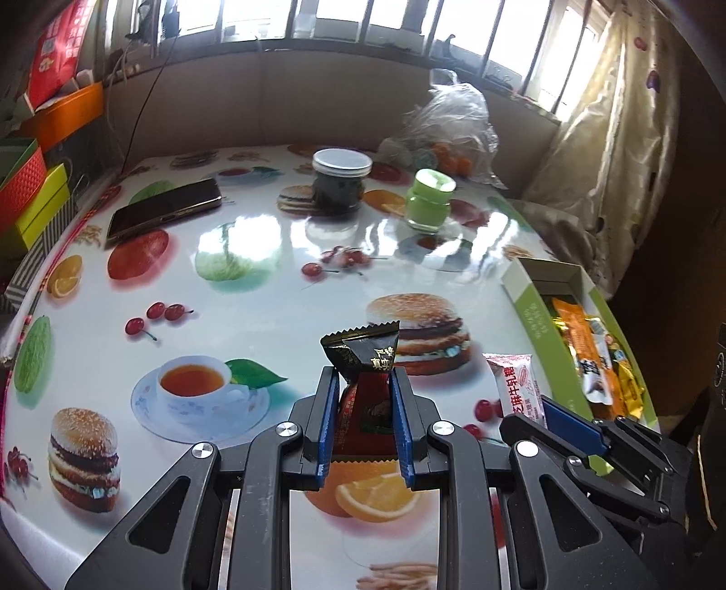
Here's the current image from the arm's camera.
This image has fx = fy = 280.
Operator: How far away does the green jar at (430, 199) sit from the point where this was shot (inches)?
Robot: approx. 11.8 inches
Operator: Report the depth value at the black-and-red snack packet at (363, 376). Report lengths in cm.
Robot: approx. 10.5 centimeters
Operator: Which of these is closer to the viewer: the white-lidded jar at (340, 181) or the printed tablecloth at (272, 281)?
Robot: the printed tablecloth
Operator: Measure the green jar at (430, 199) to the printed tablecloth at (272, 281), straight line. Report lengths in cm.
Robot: approx. 19.8 centimeters
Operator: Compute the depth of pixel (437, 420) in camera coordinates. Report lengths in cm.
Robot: approx. 8.5 centimeters
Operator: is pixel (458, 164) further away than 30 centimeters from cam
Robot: yes
